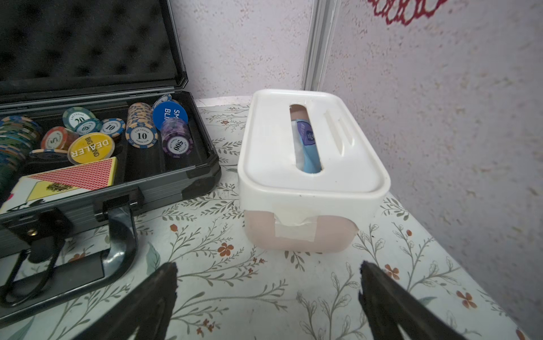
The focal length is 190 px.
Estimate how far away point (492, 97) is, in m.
0.198
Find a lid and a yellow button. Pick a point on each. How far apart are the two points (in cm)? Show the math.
Lid: at (353, 172), depth ≈ 16.0 cm
Yellow button: at (93, 148), depth ≈ 25.2 cm
Difference in the image plane ≈ 30.6 cm
Depth difference = 25.2 − 16.0 = 9.2 cm
Distance = √(difference in the image plane² + depth difference²) = √(30.6² + 9.2²) = 32.0 cm
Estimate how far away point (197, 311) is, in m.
0.156
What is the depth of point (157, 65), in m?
0.339
